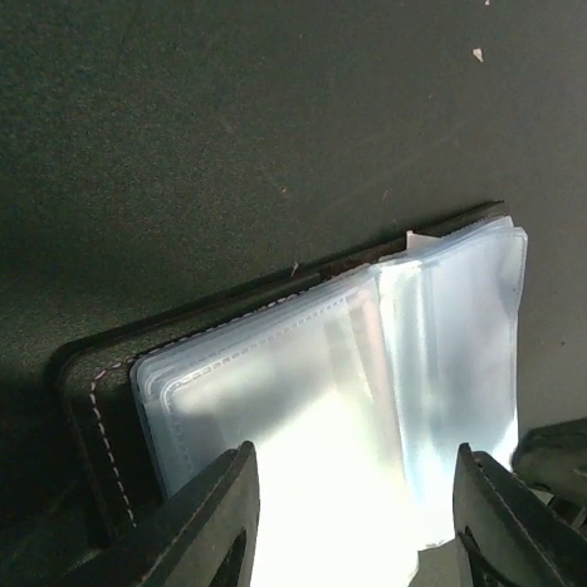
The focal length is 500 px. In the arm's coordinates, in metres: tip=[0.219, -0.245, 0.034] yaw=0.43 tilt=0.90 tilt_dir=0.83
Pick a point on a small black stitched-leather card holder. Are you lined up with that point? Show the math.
Small black stitched-leather card holder: at (96, 395)
Going straight down, the gripper lands at: (290, 448)
Offset right in the picture ≈ -0.036 m
Offset up in the picture ≈ 0.019 m
Picture right, in the arm's axes = (cos(yaw), sin(yaw)) = (cos(0.43), sin(0.43)) = (0.909, 0.417)
Picture up, in the arm's axes = (-sin(yaw), cos(yaw)) = (-0.417, 0.909)
Move = offset right × picture right + offset up × picture up = -0.036 × (0.909, 0.417) + 0.019 × (-0.417, 0.909) = (-0.041, 0.002) m
New position = tip + move = (0.219, -0.245) + (-0.041, 0.002) = (0.178, -0.243) m
Distance to move = √((-0.041)² + 0.002²) = 0.041 m
Lined up (within 0.02 m)? 0.041 ≥ 0.02, so no
